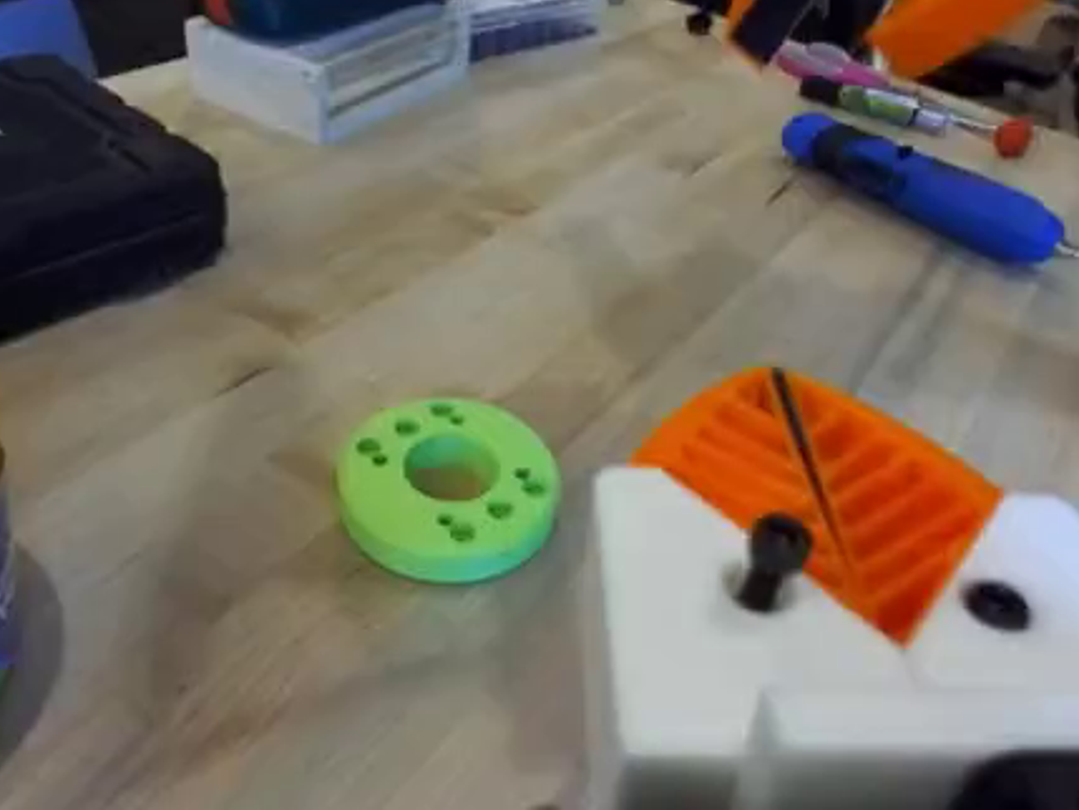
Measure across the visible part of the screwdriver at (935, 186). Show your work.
Physical size ≈ 4.3 cm
Edge pixels: (918, 222), (948, 163)
Size in pixels = √((948 - 918)² + (222 - 163)²) = 66 px
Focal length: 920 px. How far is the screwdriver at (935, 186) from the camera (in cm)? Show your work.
Depth = focal length × physical size / size in pixels = 920 × 4.3 / 66 = 59.9 cm
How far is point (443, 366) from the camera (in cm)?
44.7
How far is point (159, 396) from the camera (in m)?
0.400
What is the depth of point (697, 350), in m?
0.488
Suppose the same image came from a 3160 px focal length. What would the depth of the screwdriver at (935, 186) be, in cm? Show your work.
Depth = focal length × physical size / size in pixels = 3160 × 4.3 / 66 = 205.9 cm
